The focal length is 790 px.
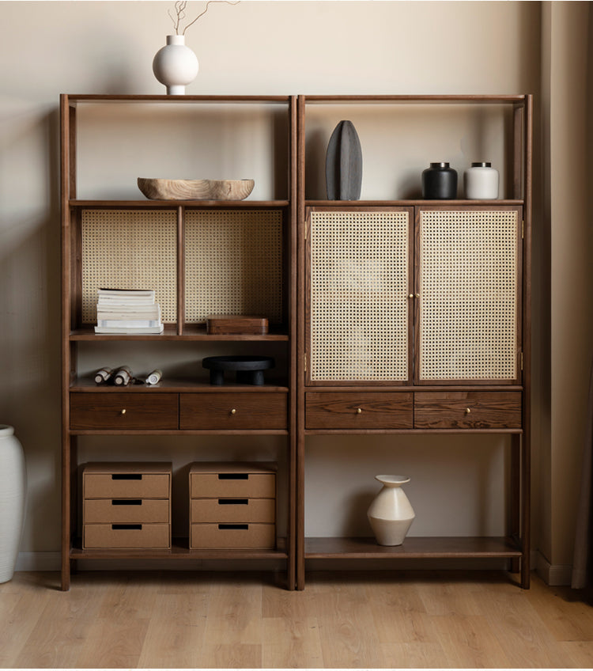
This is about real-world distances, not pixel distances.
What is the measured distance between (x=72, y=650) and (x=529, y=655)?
1581 millimetres

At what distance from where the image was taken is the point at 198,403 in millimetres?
3250

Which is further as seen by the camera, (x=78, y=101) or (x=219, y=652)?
(x=78, y=101)

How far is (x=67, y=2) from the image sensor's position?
346 centimetres

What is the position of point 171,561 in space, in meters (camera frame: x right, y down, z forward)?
(-0.56, 1.01, 3.55)

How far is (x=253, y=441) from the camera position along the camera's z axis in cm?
358

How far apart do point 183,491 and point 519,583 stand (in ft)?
5.02

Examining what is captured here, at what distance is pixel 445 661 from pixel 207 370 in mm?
1598

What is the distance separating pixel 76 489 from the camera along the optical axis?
3.52 metres

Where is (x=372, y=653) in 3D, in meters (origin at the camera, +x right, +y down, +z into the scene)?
(0.26, 1.10, 2.73)

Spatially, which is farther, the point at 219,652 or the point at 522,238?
the point at 522,238

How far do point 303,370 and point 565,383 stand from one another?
3.76ft

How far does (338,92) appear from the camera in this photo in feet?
11.5

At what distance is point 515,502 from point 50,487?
210cm

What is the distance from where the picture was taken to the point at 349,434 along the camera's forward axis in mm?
3428

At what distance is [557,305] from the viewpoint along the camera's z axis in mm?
3400

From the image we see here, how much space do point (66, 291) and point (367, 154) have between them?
1.44 m

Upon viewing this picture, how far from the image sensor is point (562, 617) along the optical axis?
3.05m

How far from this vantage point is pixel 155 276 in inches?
139

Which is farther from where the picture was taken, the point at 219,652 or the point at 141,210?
the point at 141,210

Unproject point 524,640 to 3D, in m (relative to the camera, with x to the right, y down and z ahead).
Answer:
(0.82, 1.09, 2.84)
